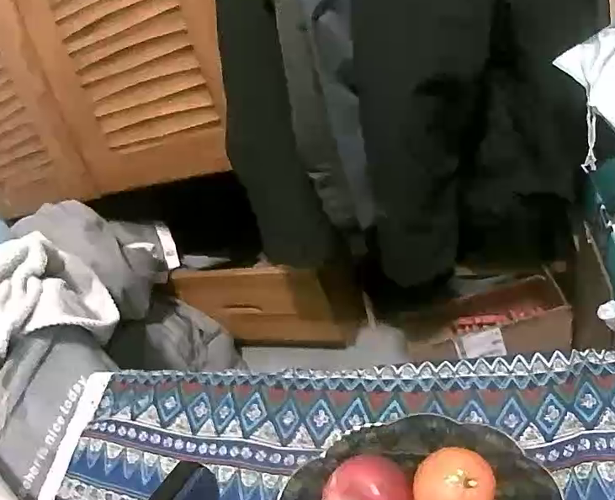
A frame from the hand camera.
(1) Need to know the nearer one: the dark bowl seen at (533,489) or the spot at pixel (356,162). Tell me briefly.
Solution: Looks like the dark bowl seen at (533,489).
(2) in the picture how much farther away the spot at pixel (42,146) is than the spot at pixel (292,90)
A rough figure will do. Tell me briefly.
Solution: Something like 299 mm.
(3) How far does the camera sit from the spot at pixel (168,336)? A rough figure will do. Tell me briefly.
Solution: About 967 mm from the camera.
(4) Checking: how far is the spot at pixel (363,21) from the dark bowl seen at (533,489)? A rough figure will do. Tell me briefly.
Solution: Approximately 476 mm.
